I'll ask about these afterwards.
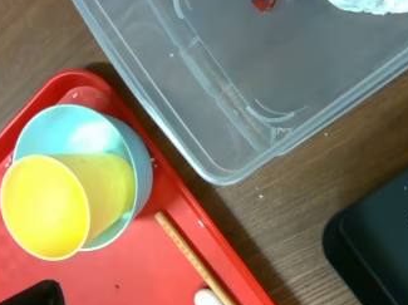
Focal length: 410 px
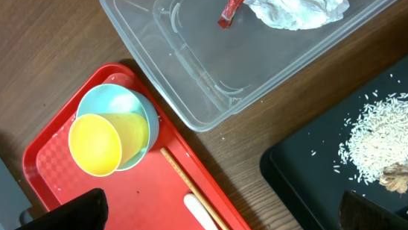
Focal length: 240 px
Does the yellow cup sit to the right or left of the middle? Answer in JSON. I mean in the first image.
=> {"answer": "left"}
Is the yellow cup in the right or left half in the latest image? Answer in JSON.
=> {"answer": "left"}
